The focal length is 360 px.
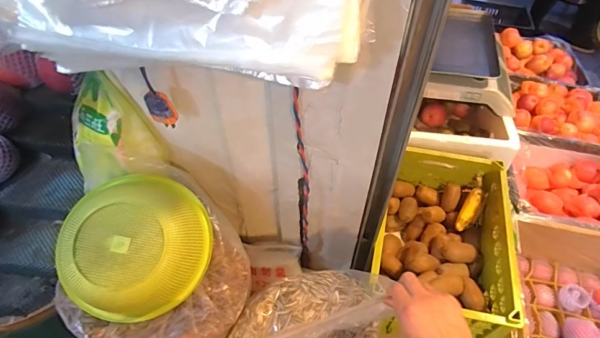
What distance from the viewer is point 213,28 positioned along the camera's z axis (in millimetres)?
311

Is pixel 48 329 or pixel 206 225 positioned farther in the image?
pixel 48 329

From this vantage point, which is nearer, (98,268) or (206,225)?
(98,268)

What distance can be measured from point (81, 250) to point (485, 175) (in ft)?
2.87

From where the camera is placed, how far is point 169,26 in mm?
322

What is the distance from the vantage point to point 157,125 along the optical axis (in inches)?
23.84

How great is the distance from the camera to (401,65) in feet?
1.39

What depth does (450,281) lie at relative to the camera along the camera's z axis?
0.76 meters

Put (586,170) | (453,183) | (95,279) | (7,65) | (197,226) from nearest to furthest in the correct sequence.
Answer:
(95,279)
(197,226)
(7,65)
(453,183)
(586,170)

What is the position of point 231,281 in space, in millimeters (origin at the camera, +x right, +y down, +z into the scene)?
(-109, 181, 596)

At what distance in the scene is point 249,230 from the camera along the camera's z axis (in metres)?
0.85

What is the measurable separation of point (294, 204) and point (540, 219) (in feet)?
2.48

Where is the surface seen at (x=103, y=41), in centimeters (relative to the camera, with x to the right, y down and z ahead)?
(-17.3, -11.3, 33.8)

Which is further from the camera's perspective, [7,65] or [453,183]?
[453,183]

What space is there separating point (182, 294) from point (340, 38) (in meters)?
0.47

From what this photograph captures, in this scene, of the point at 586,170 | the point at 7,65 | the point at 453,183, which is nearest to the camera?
the point at 7,65

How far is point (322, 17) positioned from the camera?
0.28 meters

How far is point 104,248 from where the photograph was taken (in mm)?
507

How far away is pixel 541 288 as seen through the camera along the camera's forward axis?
1018 mm

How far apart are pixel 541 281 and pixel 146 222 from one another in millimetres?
1097

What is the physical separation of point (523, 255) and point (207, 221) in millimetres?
976

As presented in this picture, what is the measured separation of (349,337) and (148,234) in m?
0.36

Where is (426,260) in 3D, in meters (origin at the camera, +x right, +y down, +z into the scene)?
(0.298, 0.214, 0.829)
